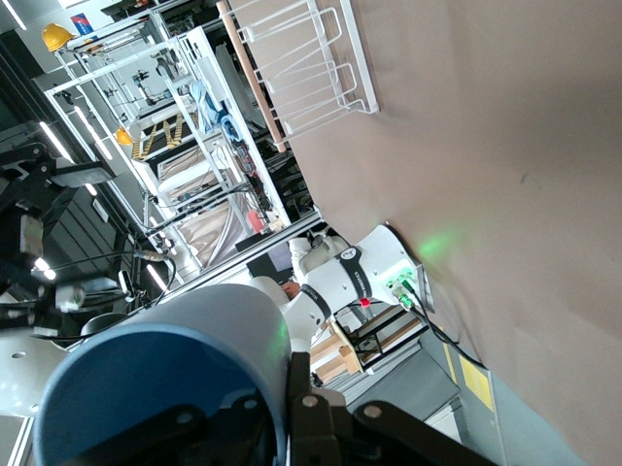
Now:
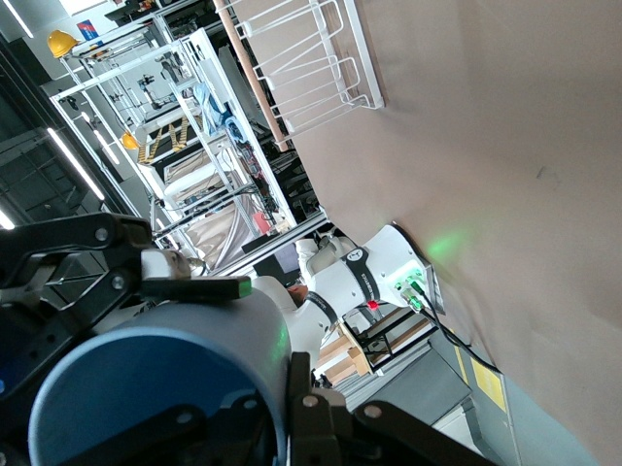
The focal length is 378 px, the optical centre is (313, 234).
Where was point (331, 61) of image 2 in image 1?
[329, 67]
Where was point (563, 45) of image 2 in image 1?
[543, 62]
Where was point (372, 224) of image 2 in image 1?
[365, 224]
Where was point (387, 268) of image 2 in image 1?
[379, 267]
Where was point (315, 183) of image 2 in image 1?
[310, 184]
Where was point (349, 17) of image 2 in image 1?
[347, 25]
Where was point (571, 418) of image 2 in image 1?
[551, 411]
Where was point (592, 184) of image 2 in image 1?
[569, 191]
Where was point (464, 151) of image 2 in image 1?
[454, 157]
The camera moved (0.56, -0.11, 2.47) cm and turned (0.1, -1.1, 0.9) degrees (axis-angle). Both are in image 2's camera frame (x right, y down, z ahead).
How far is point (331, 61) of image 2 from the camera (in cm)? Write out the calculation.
Match in image 1: (329, 67)
Lens distortion: small
Without the rotation = (329, 67) rotated by (-0.1, 1.1, -0.9) degrees = (334, 67)
Shift in y = 67 - 61 = 6 px, too small to triangulate
Depth: about 70.3 cm
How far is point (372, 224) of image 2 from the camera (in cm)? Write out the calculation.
Match in image 1: (365, 224)
Lens distortion: small
Without the rotation = (365, 224) rotated by (-0.1, 1.1, -0.9) degrees = (372, 224)
Shift in x = 372 - 372 = 0 px, too small to triangulate
Depth: about 106.3 cm
